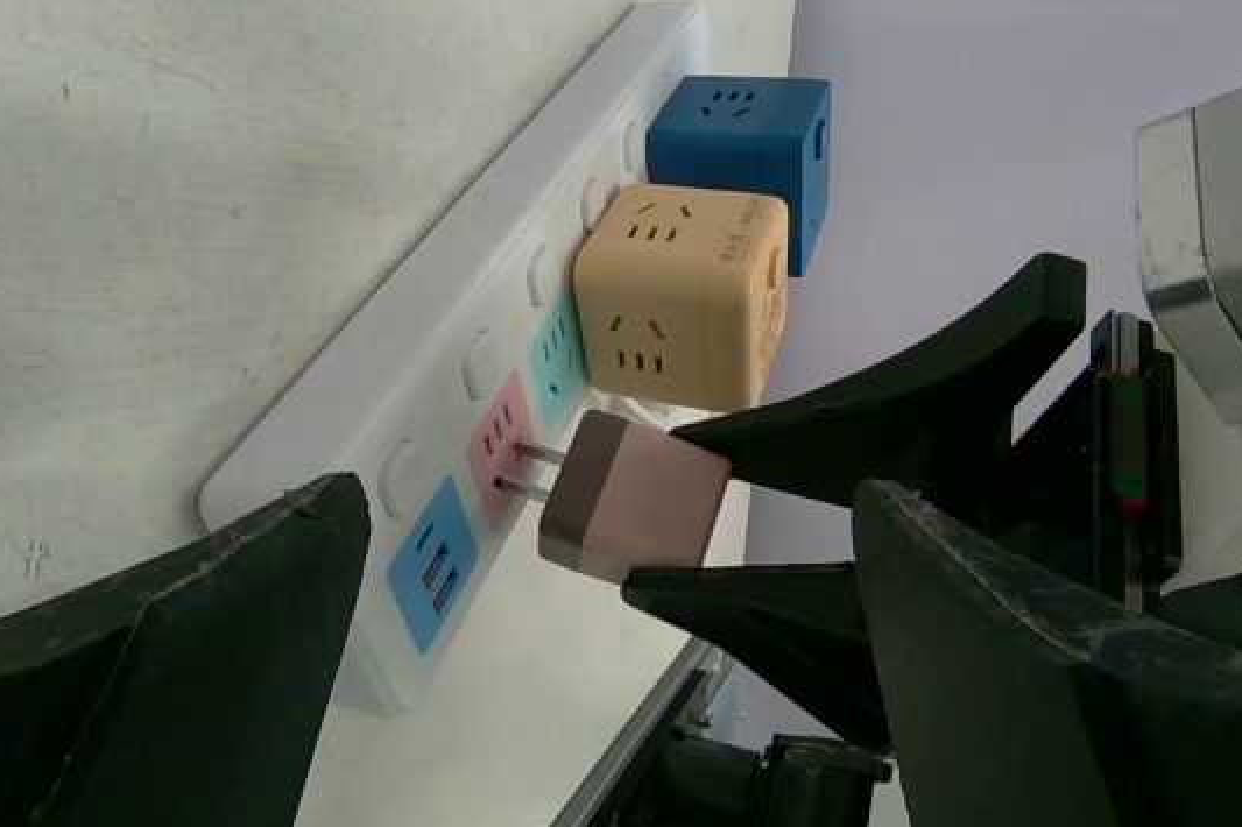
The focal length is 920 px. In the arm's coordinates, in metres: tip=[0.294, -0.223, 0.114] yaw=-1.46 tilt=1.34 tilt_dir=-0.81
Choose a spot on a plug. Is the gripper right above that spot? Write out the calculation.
Plug: pixel (634, 502)
Where the gripper would land: (142, 445)
Gap right in the image ~ 0.087 m
Gap up in the image ~ -0.035 m
Image right, in the arm's axes = (cos(yaw), sin(yaw)) = (cos(-1.46), sin(-1.46)) = (0.111, -0.994)
Image up, in the arm's axes = (-sin(yaw), cos(yaw)) = (0.994, 0.111)
Move = gap right * image right + gap up * image up = 0.087 * (0.111, -0.994) + (-0.035) * (0.994, 0.111) = (-0.025, -0.090) m
New position = tip + move = (0.294, -0.223) + (-0.025, -0.090) = (0.269, -0.313) m
Distance to move = sqrt((-0.025)**2 + (-0.090)**2) = 0.093 m
Lined up (within 0.02 m)? 0.093 >= 0.02, so no
